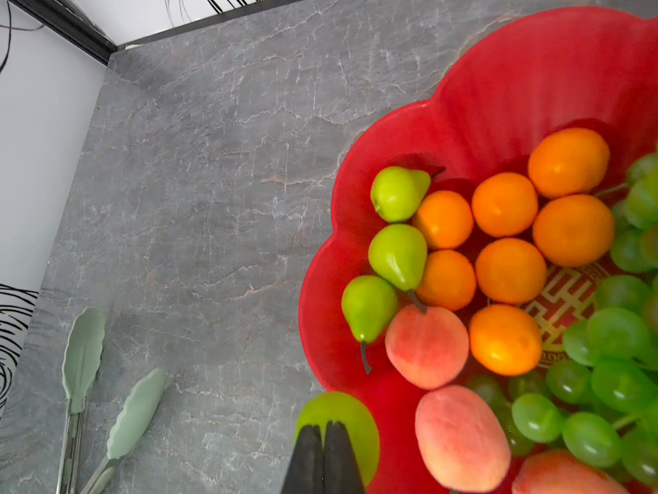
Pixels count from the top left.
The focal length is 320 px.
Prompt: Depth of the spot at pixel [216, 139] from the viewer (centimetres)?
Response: 34.2

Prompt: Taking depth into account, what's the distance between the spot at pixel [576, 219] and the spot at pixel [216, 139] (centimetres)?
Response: 31.7

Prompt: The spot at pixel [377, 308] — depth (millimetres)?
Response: 171

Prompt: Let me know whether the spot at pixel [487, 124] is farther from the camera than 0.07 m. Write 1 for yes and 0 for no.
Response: 1

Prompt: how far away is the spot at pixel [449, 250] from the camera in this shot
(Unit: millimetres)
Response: 180

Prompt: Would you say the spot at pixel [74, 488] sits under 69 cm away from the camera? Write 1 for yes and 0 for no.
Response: 1

